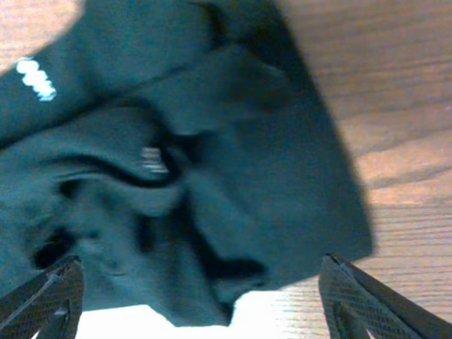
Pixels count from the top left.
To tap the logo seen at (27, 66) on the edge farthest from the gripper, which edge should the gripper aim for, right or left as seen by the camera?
left
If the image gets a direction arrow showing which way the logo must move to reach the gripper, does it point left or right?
right
